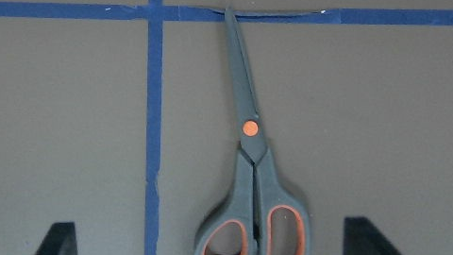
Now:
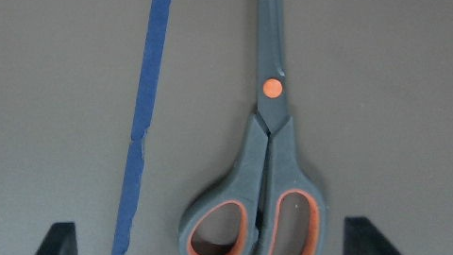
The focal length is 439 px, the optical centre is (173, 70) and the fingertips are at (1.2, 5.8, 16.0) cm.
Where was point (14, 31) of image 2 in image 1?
[45, 110]
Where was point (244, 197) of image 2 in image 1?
[241, 216]
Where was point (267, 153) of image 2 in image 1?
[254, 179]
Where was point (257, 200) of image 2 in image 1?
[251, 217]
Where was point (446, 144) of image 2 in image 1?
[400, 153]
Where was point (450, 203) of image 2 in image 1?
[411, 201]
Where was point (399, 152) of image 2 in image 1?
[362, 165]
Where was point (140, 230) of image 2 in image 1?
[163, 252]
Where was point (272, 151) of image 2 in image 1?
[257, 177]
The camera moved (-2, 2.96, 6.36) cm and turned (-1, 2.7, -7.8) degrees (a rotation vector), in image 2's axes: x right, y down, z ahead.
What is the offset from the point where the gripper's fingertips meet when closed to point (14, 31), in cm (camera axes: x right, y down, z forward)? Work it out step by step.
Match in image 1: (45, 110)
Lens distortion: small
With the camera's turn undone = (45, 110) rotated by (1, -2.7, 7.8) degrees = (19, 83)
Parallax in y = 83 - 31 = 52 px
Pixels from centre = 83 - 70 = 13 px
Depth = (focal length × move down - pixels from centre × move ahead) / parallax = (439 × 2.96 - 13 × 6.36) / 52 = (1299.44 - 82.68) / 52 = 1216.76 / 52 = 23.4 cm
Right of the camera = (x - centre x) × depth / focal length = (14 - 173) × 23.4 / 439 = -8.5 cm
Down from the camera = (y - centre y) × depth / focal length = (31 - 70) × 23.4 / 439 = -2.1 cm
From the fingertips = (right, down, depth) - fingertips = (-8.5, -2.1, 23.4) - (1.2, 5.8, 16.0) = (-9.7, -7.9, 7.4) cm
Is that point where the fingertips would close? no
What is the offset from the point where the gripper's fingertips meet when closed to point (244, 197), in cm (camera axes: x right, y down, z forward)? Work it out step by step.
Match in image 1: (241, 216)
Lens distortion: small
With the camera's turn undone = (241, 216) rotated by (1, -2.7, 7.8) degrees = (200, 213)
Parallax in x = 200 - 244 = -44 px
Pixels from centre = 200 - 173 = 27 px
Depth = (focal length × move right - pixels from centre × move ahead) / parallax = (439 × (-2) - 27 × 6.36) / (-44) = (-878 - 171.72) / (-44) = -1049.72 / (-44) = 23.9 cm
Right of the camera = (x - centre x) × depth / focal length = (244 - 173) × 23.9 / 439 = 3.9 cm
Down from the camera = (y - centre y) × depth / focal length = (197 - 70) × 23.9 / 439 = 6.9 cm
From the fingertips = (right, down, depth) - fingertips = (3.9, 6.9, 23.9) - (1.2, 5.8, 16.0) = (2.7, 1.1, 7.9) cm
Is that point where the fingertips would close? no
